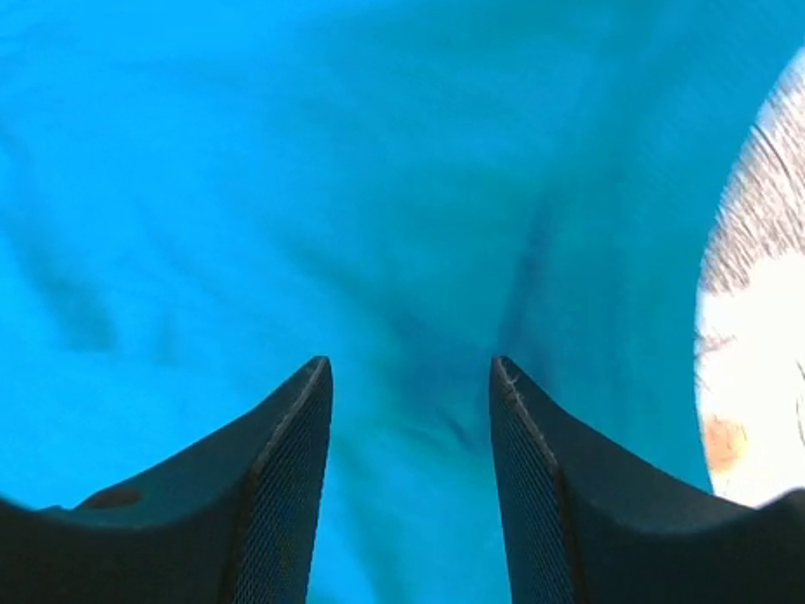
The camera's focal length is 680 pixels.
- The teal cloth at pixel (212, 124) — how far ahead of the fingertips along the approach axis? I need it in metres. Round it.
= 0.07
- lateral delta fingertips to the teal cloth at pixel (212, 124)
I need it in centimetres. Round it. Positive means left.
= +5
